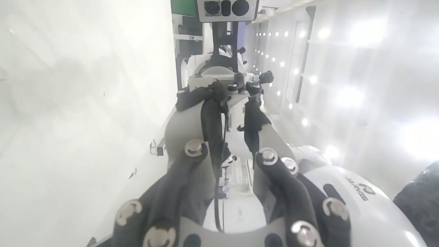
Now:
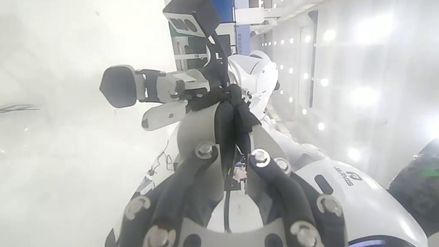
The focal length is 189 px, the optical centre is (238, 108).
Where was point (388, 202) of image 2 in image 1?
[401, 221]
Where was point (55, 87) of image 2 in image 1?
[20, 58]
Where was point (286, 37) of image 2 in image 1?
[281, 30]
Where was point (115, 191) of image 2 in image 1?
[97, 193]
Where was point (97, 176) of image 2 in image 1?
[76, 177]
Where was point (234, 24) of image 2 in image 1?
hidden
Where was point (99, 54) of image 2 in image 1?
[86, 19]
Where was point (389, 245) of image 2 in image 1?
out of view
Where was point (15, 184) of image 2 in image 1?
out of view
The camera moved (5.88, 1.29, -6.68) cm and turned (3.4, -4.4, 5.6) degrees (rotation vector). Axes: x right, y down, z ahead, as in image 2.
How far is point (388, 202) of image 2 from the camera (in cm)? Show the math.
Match in image 1: (401, 221)
Lens distortion: small
Corrected for the turn = (401, 221) rotated by (-3.4, 4.4, -5.6) degrees = (448, 227)
Parallax in x = 448 - 388 = 60 px
Pixels from centre = 448 - 238 = 210 px
Depth = (focal length * move right - pixels from centre * move ahead) / parallax = (189 * 5.88 - 210 * (-6.68)) / 60 = (1111.32 - (-1402.8)) / 60 = 2514.12 / 60 = 41.9 cm
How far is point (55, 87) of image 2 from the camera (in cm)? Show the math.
Match in image 1: (20, 58)
Lens distortion: small
Corrected for the turn = (20, 58) rotated by (-3.4, 4.4, -5.6) degrees = (50, 92)
Parallax in x = 50 - 55 = -5 px, too small to triangulate
Depth: about 29.3 cm
